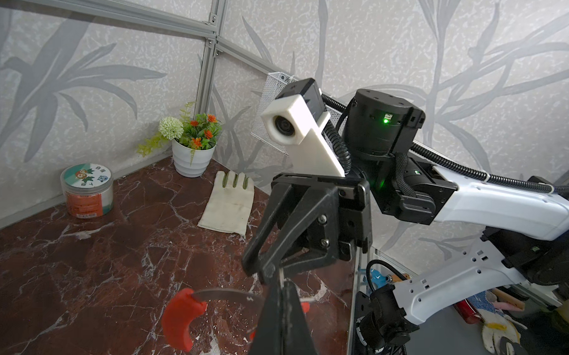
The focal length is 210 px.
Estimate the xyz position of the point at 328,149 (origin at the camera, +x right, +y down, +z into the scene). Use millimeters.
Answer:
(38, -23, 183)

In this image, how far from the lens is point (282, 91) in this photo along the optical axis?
6.91 inches

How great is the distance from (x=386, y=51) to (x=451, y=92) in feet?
0.623

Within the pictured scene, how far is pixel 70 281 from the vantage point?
379 mm

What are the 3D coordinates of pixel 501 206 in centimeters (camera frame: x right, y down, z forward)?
(27.0, 3.4, 26.5)

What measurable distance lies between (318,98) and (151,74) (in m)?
0.592

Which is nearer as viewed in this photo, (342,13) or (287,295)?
(287,295)

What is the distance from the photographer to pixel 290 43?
0.618m

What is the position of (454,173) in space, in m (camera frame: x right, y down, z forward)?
(0.211, -0.005, 0.264)

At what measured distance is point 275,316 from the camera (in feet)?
0.240

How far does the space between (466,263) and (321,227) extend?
14.35 inches

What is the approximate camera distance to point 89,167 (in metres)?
0.462

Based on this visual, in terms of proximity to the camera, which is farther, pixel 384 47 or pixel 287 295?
pixel 384 47

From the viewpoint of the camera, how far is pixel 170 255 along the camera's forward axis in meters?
0.482

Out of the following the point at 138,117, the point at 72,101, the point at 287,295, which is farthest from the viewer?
the point at 138,117

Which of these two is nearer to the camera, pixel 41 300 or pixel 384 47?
pixel 41 300

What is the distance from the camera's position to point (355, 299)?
0.579 meters

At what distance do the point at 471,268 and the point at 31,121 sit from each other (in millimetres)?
841

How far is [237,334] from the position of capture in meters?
0.421

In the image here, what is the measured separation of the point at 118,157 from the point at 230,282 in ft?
1.510

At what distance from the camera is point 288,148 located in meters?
0.194

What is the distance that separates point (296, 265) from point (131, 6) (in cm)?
58.0

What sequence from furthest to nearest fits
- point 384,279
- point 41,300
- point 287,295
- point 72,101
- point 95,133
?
point 384,279 → point 95,133 → point 72,101 → point 41,300 → point 287,295
